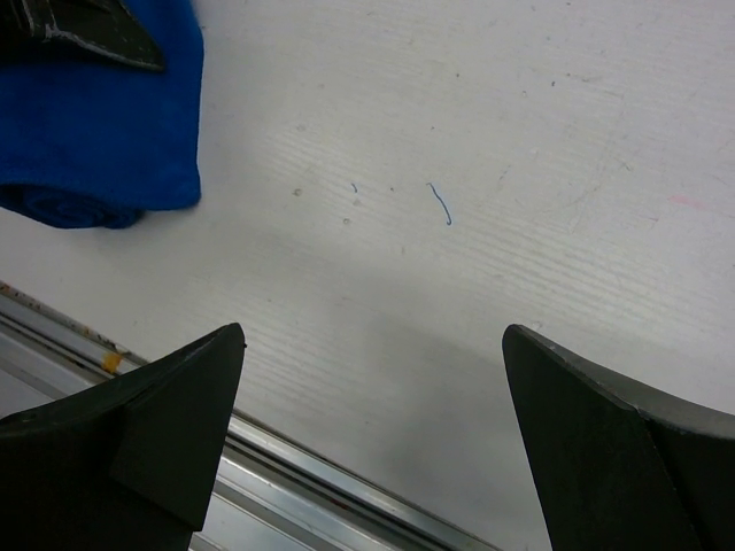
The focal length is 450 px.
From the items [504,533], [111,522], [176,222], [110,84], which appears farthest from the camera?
[176,222]

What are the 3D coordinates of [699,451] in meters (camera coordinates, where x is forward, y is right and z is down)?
(0.060, 0.044, 0.023)

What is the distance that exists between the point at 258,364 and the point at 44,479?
170mm

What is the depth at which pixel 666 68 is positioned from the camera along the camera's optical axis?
0.204m

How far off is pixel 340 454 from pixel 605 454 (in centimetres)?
15.2

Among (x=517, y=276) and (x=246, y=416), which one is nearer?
(x=517, y=276)

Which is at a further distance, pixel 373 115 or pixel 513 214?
pixel 373 115

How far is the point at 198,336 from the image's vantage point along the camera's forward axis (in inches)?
9.44

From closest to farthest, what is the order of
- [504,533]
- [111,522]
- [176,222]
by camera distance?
[111,522]
[504,533]
[176,222]

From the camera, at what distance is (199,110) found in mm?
258

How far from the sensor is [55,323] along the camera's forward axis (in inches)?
10.37

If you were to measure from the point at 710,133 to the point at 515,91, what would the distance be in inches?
3.43

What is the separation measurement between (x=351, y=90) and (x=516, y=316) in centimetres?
14.4

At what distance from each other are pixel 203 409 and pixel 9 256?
248mm

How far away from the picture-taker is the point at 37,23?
0.182 metres

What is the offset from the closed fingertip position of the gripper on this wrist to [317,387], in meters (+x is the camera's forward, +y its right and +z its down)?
(0.072, -0.028, 0.033)

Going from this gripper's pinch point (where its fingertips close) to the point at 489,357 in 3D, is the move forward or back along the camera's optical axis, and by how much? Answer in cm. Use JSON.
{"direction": "forward", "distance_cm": 5.6}

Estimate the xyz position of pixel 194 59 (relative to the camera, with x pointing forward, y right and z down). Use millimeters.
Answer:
(256, -104, -128)

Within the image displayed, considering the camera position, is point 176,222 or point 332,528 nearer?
point 332,528

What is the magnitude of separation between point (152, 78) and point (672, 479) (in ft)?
0.888

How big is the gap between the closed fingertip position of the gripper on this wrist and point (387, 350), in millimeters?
69

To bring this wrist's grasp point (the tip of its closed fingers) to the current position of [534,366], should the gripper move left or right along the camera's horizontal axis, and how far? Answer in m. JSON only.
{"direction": "right", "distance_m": 0.045}

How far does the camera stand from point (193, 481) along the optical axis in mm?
110

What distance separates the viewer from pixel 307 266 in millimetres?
231

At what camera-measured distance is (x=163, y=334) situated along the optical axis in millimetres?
245

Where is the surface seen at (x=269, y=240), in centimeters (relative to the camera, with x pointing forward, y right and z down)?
(23.7, -5.6, -2.2)

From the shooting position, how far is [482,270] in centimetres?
21.1
